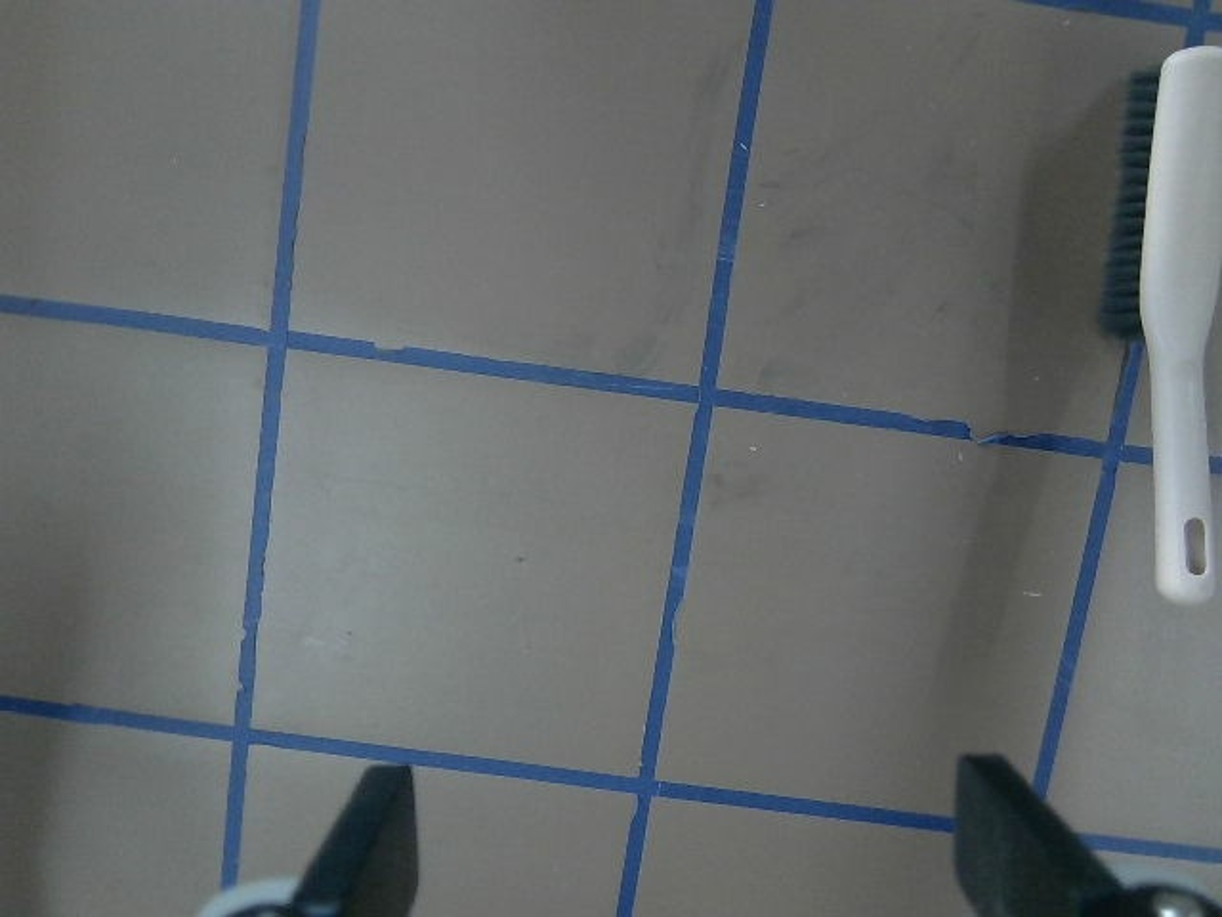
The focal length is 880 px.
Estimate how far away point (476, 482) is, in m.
0.511
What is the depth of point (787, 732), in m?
0.531
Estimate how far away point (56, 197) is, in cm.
49.0
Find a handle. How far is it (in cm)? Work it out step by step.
Position in the image: (1180, 447)
Opposite edges: (1180, 360), (1185, 602)
Size in the image = √((1185 − 1180)² + (602 − 360)²) = 242 px
True size ≈ 12.1 cm
Distance from the camera = focal length × true size / size in the image = 880 × 12.1 / 242 = 44.0 cm
